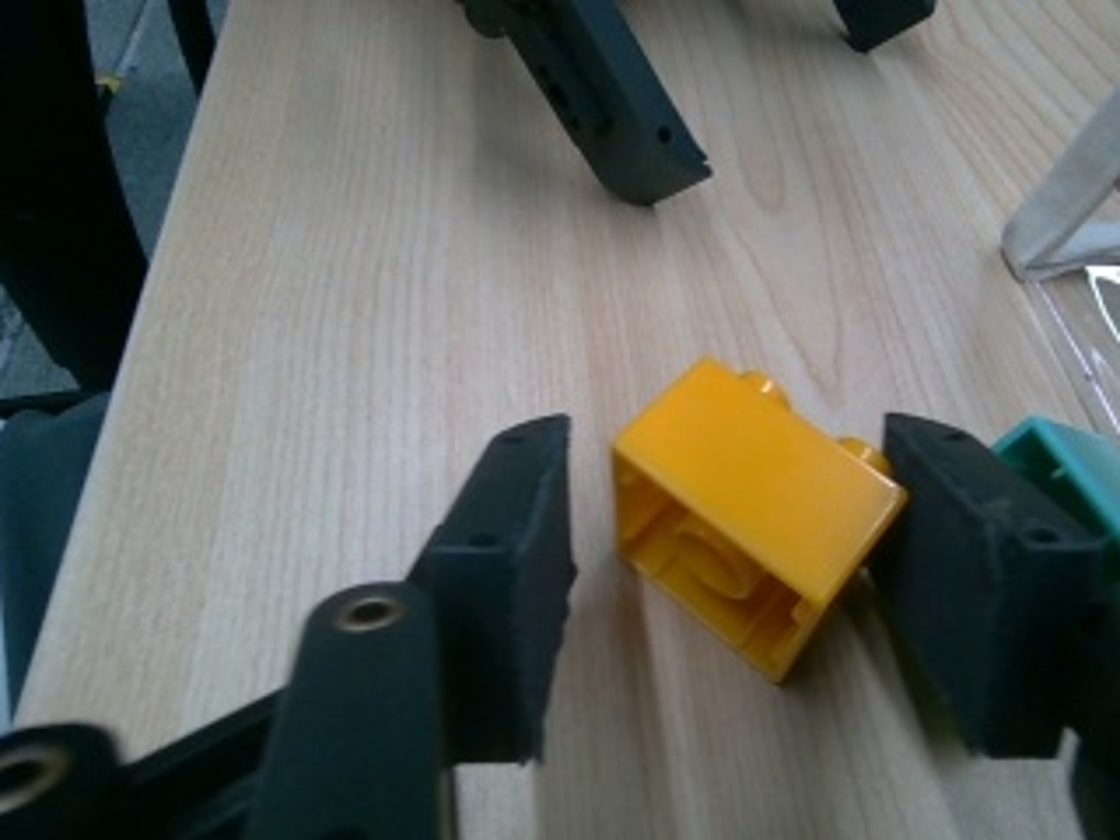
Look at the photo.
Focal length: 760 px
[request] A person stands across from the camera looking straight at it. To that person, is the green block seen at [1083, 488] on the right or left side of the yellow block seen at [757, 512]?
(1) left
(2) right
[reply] 1
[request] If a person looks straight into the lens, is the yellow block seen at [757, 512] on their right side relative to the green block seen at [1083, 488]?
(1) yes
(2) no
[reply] 1
